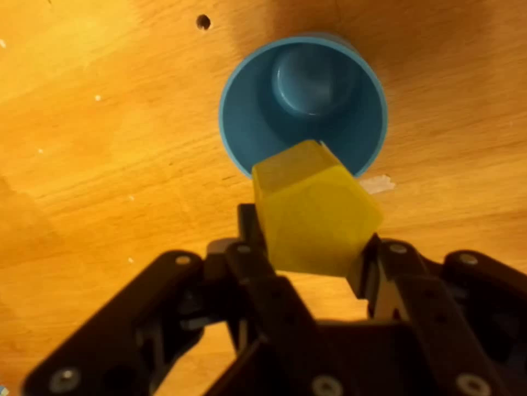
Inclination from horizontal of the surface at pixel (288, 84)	3 degrees
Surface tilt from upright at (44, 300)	90 degrees
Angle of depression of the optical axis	56 degrees
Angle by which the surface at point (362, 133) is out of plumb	8 degrees
